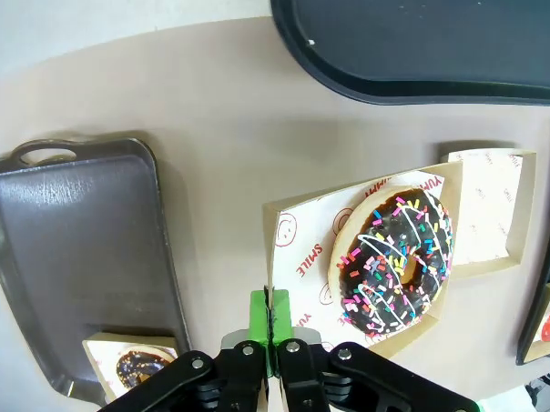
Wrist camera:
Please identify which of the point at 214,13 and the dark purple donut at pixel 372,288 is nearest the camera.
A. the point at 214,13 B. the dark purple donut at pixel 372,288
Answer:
B
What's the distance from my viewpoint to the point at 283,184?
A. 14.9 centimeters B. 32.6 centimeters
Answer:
B
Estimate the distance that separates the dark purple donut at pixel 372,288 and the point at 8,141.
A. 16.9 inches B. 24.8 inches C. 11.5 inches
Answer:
A
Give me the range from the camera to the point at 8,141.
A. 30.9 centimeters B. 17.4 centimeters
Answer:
A
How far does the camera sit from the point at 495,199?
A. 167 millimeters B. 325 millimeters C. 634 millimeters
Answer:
B
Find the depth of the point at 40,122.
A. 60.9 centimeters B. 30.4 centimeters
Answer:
B
